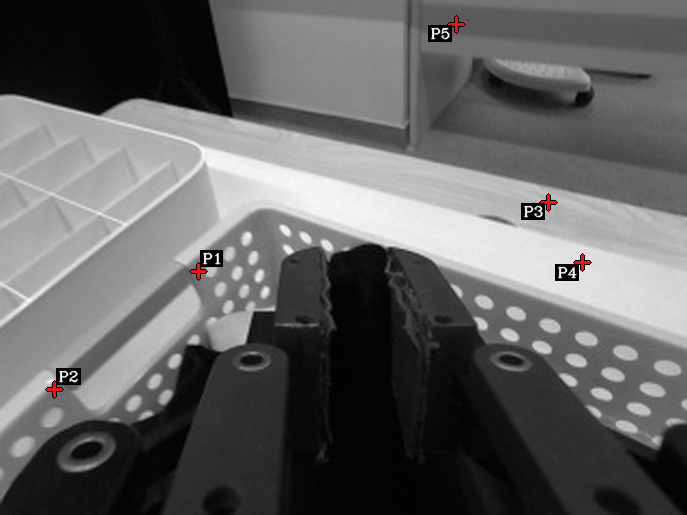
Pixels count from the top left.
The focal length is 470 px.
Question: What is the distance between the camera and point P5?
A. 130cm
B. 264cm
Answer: A

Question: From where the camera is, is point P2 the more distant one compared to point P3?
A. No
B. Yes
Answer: A

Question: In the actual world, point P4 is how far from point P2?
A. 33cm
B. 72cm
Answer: A

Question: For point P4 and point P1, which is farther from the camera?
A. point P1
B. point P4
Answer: B

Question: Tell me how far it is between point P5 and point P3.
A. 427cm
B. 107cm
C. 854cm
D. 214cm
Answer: B

